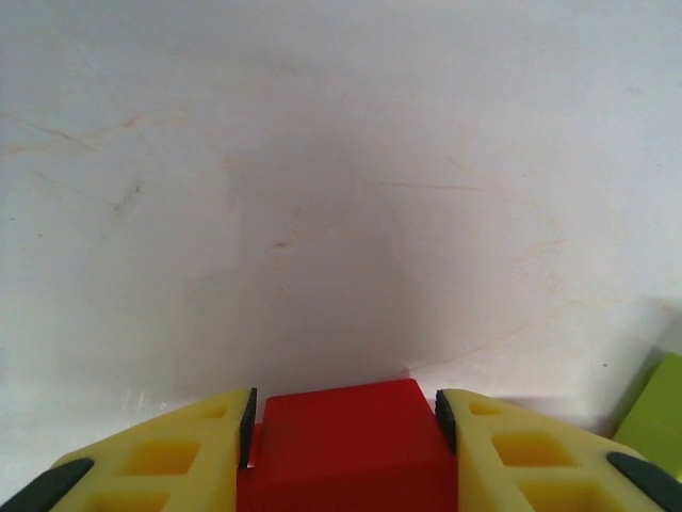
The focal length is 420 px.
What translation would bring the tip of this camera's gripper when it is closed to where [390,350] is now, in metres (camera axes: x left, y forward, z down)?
(-0.011, 0.013, -0.011)

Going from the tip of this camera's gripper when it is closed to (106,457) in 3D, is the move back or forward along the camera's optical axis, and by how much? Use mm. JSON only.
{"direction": "back", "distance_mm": 30}

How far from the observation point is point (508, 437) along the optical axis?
70mm

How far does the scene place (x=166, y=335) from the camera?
0.324 ft

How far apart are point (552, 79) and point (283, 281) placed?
8.0 centimetres

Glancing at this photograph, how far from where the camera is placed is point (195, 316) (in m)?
0.099

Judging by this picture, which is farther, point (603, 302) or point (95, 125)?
point (603, 302)

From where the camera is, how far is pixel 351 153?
0.317 feet

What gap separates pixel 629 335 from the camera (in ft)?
0.373

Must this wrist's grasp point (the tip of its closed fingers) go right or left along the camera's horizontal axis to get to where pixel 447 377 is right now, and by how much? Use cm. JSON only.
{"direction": "right", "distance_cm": 2.6}

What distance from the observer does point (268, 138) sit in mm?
94

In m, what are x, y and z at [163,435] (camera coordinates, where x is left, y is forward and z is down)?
(0.031, 0.071, 0.031)

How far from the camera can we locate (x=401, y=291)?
10.4cm

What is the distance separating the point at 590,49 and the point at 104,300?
12.9cm

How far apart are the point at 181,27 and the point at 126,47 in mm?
12

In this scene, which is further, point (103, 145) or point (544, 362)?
point (544, 362)

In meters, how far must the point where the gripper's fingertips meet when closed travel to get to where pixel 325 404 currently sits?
0.007

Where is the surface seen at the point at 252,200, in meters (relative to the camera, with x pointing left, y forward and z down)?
(0.020, 0.096, -0.013)

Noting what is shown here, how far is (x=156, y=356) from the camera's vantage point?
0.326ft

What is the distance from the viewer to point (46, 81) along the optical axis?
0.087 m

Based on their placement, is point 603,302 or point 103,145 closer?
point 103,145

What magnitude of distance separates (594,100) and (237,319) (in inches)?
4.00

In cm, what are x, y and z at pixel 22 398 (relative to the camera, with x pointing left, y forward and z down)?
(7.5, 9.7, 3.3)

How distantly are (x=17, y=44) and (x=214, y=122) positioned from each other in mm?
41

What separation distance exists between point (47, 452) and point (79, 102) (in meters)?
0.082
